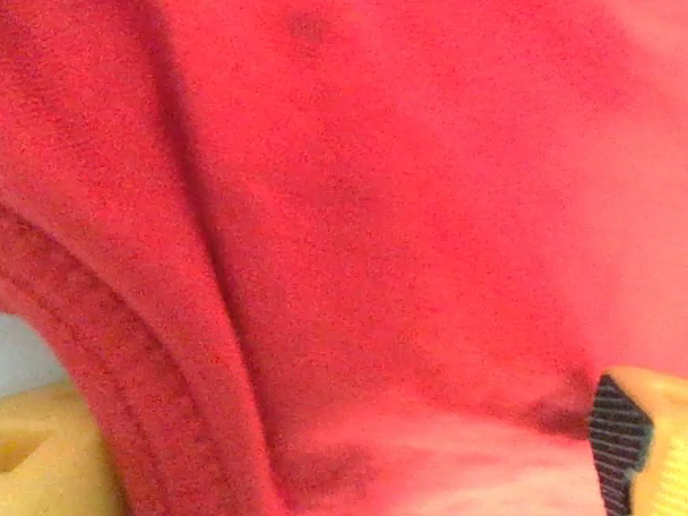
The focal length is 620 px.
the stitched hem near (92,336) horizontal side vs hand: left
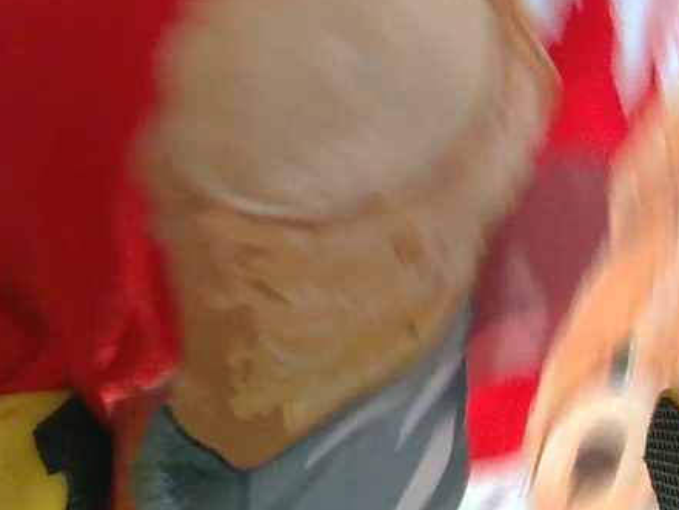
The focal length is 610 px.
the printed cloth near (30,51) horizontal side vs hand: left
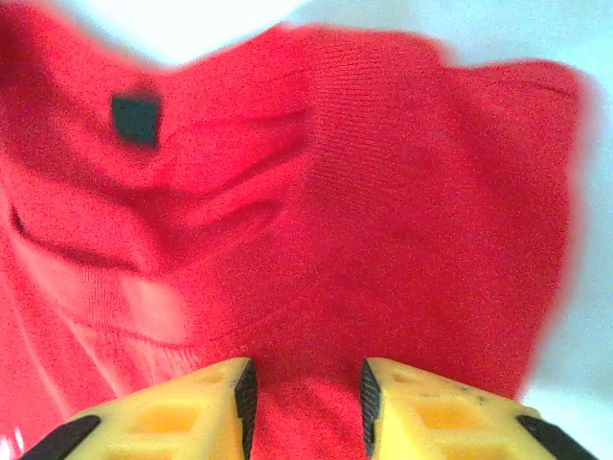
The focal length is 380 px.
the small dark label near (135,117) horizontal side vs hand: left
